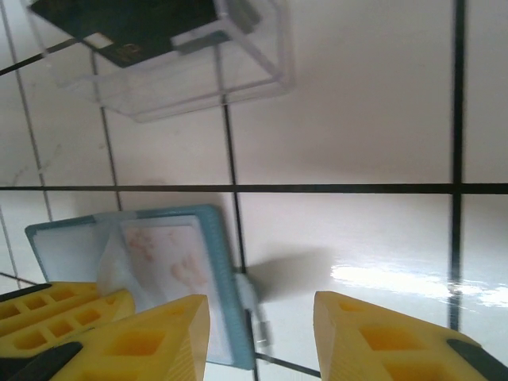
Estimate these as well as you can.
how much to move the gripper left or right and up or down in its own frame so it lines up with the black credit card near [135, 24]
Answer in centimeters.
5.4 centimeters left and 7.8 centimeters up.

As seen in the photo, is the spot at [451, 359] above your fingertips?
No.

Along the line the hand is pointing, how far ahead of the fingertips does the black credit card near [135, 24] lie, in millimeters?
86 millimeters.

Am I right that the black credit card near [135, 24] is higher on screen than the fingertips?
Yes.

